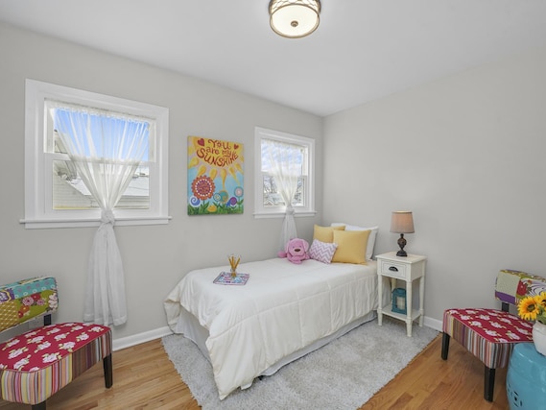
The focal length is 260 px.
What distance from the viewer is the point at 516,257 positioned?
2194 mm

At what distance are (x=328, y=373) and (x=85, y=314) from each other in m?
2.04

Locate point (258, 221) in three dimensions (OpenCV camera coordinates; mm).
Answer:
(-172, 203, 3265)

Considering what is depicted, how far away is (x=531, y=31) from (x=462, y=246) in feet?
6.01

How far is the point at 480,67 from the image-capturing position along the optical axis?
2394 millimetres

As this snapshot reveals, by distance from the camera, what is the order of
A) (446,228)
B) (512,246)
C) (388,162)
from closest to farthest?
(512,246) < (446,228) < (388,162)

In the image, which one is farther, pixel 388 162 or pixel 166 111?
pixel 388 162

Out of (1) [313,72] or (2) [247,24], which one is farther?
(1) [313,72]

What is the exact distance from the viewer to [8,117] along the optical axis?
6.56ft

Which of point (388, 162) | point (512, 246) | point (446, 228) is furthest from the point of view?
point (388, 162)

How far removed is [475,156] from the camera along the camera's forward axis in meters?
2.43

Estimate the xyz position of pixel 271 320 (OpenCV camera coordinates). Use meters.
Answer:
(-0.01, 0.88, 1.99)

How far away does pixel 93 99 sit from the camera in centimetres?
227

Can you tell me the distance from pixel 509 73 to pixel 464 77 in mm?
341

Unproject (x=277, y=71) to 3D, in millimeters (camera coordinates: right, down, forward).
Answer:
(54, -1329, 2601)

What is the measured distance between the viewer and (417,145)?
112 inches

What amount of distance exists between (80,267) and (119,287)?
1.14 ft

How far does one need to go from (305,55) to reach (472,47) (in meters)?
1.40

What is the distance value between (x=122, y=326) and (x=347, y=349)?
205 centimetres

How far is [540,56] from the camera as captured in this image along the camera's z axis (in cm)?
208

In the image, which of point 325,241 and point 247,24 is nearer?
point 247,24

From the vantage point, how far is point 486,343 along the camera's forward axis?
167 centimetres

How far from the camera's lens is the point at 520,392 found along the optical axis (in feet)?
4.68
